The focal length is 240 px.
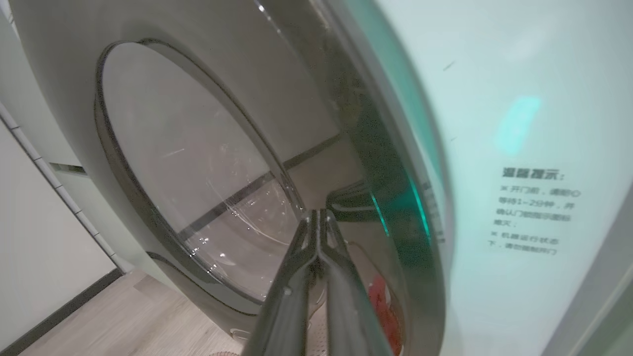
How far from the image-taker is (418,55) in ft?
0.37

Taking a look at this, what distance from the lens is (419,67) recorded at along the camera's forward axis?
11.6 centimetres

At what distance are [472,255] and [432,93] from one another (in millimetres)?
107

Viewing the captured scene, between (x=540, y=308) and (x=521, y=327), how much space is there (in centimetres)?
2.6

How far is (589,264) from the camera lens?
0.14m

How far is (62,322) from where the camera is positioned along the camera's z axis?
2.738ft

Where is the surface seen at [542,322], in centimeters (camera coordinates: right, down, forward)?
(15.7, 8.6, 16.3)

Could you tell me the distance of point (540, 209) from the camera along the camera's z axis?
0.12 m

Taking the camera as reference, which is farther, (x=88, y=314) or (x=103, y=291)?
(x=103, y=291)

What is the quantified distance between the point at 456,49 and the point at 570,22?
0.04 meters

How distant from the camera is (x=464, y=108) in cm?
11.6

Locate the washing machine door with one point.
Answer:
(390, 163)

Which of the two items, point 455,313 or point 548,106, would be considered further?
point 455,313

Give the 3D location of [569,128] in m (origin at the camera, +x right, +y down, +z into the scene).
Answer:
(0.109, -0.031, 0.100)

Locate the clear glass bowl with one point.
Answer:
(198, 163)

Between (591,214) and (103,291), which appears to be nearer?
(591,214)

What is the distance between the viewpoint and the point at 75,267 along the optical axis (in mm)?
879

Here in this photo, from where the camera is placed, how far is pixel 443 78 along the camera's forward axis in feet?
0.37

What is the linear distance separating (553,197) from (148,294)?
1.11 m
